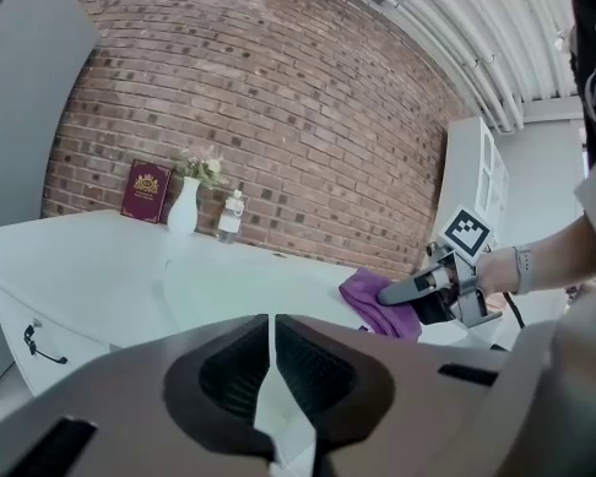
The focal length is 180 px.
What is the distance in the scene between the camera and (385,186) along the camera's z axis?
1.003m

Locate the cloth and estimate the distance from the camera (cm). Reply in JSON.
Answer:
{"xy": [364, 287], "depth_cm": 30.1}

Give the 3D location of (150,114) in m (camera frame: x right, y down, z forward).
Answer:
(-0.575, -0.494, 0.501)

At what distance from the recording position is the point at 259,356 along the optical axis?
95mm

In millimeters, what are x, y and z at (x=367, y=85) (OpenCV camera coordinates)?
(416, -836, 827)

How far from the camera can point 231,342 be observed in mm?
72

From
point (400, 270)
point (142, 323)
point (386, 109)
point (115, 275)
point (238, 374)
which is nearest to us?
point (238, 374)

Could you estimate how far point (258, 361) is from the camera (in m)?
0.093

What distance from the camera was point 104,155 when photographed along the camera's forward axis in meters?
0.461

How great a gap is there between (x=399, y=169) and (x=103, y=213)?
1.453 meters

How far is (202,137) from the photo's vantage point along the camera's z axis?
610 millimetres

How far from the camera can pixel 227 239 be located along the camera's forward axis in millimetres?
666

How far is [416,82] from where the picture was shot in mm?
965

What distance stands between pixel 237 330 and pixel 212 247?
548mm

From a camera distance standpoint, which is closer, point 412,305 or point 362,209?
point 412,305

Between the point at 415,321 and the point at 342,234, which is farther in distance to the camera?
the point at 342,234

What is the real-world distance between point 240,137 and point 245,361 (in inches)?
30.68

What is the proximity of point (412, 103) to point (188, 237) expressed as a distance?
1514 mm
